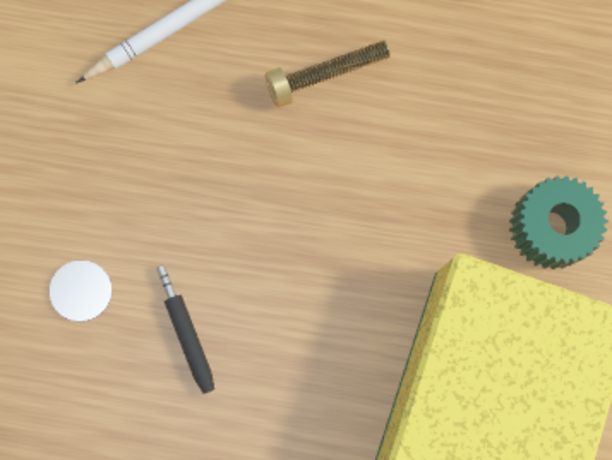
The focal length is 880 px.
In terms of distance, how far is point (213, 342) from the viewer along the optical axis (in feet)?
1.154

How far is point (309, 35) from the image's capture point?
0.380 m

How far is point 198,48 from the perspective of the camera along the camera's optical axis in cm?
37.6

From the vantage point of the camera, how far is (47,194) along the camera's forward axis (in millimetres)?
361

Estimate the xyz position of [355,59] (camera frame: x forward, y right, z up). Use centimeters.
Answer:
(36.7, 2.0, 7.0)

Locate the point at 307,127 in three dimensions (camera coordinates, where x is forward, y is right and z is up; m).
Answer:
(0.371, 0.001, 0.042)

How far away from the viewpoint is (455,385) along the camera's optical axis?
0.313 metres

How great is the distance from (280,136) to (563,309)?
0.440ft

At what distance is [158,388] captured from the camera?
1.138 ft

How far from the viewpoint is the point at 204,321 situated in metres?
0.353

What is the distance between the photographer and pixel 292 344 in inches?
13.89
